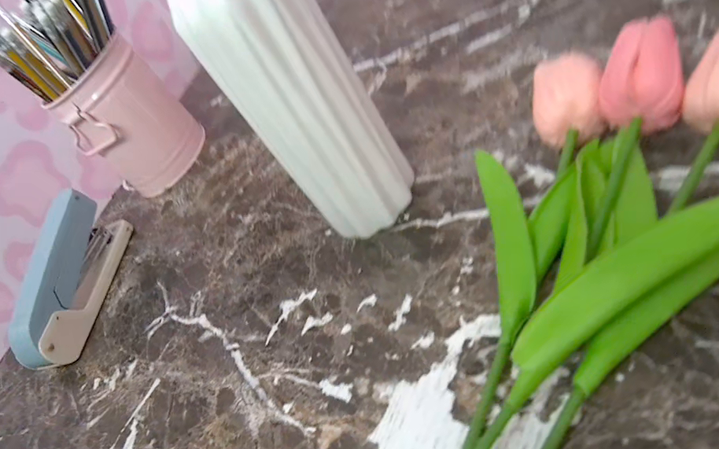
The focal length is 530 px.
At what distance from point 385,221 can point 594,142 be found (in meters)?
0.114

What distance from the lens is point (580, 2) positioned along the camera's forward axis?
14.07 inches

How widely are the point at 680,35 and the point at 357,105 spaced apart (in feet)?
0.550

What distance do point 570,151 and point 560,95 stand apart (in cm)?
2.6

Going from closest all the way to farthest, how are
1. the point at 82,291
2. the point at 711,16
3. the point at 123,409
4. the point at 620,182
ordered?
the point at 620,182
the point at 711,16
the point at 123,409
the point at 82,291

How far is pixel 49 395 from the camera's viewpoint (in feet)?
1.352

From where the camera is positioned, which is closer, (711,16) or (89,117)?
(711,16)

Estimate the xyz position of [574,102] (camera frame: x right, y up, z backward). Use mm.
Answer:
(101, 51, -269)

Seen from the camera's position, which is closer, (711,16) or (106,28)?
(711,16)

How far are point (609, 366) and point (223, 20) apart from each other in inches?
7.99

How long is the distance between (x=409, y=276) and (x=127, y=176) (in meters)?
0.344

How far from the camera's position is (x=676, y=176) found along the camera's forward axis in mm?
248

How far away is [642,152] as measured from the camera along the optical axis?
10.42 inches

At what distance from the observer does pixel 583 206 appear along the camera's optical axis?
0.234 metres

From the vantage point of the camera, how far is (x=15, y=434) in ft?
1.327

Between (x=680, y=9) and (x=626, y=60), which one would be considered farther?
(x=680, y=9)

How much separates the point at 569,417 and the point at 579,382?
0.043ft

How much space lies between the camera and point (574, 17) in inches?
13.82

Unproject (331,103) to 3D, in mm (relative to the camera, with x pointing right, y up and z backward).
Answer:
(-15, 53, -272)

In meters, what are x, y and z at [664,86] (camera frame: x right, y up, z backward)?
(0.126, 0.051, -0.241)

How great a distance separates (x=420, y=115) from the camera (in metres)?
0.373

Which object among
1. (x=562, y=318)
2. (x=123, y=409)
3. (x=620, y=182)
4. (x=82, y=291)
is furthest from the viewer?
(x=82, y=291)

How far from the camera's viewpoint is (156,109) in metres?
0.496
